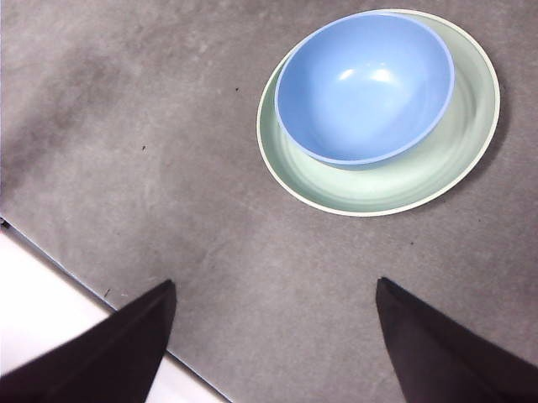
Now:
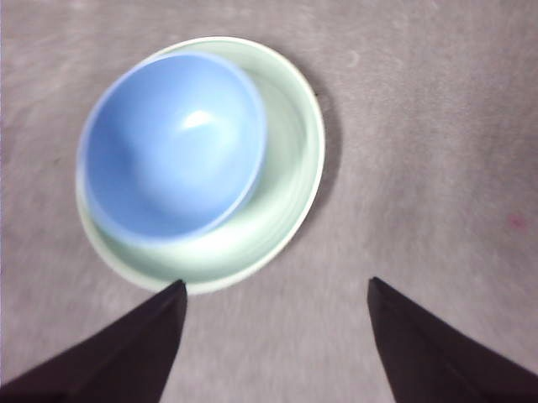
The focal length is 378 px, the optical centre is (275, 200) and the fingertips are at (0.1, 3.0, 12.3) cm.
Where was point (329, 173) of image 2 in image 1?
[488, 153]
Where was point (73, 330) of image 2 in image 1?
[219, 221]
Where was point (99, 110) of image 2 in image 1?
[296, 51]
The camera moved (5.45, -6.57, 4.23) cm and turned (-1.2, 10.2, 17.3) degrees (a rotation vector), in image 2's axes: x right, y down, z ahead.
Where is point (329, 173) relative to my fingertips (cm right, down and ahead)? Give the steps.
In image 1: (488, 153)
Lens distortion: small
Without the rotation = (488, 153) rotated by (1.2, -10.2, -17.3) degrees = (386, 101)
Disparity in y = 101 - 173 = -72 px
Pixels from centre = 101 - 200 = -99 px
Depth = (focal length · move down - pixels from centre · move ahead) / disparity = (378 · (-6.57) - (-99) · 4.23) / (-72) = (-2483.46 - (-418.77)) / (-72) = -2064.69 / (-72) = 28.7 cm
Right of the camera = (x - centre x) · depth / focal length = (329 - 275) · 28.7 / 378 = 4.1 cm
Down from the camera = (y - centre y) · depth / focal length = (173 - 200) · 28.7 / 378 = -2.0 cm
From the fingertips = (right, down, depth) - fingertips = (4.1, -2.0, 28.7) - (0.1, 3.0, 12.3) = (4.0, -5.0, 16.4) cm
Would the fingertips close on that exact spot? no
